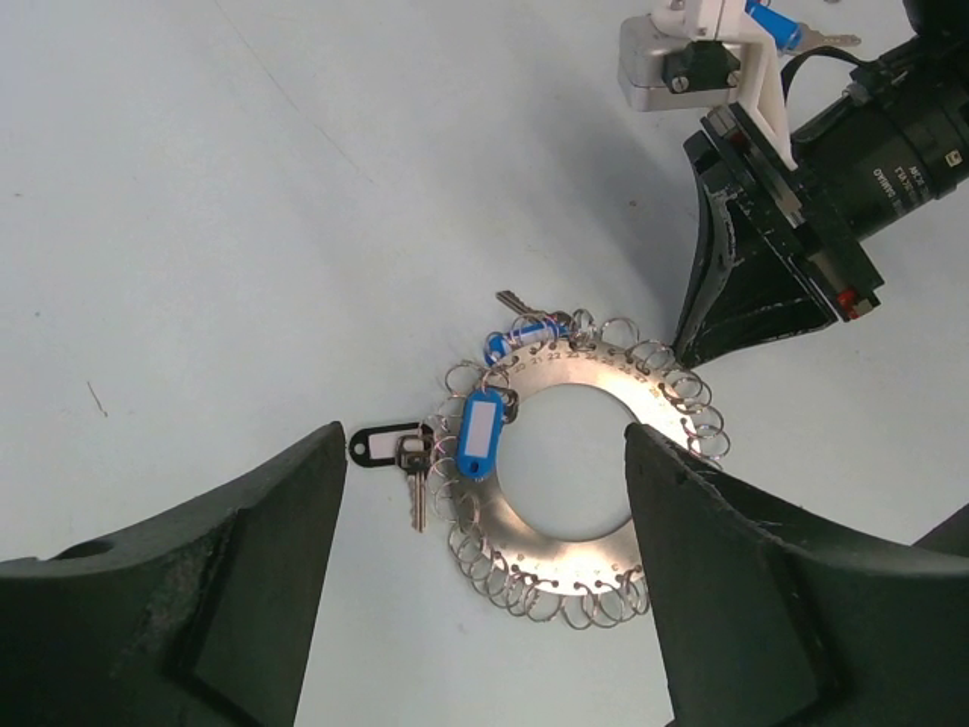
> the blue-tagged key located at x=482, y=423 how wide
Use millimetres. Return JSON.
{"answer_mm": 21}
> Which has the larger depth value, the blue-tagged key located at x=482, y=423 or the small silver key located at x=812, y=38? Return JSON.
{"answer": "small silver key"}
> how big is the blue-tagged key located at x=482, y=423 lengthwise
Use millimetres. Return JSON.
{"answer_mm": 48}
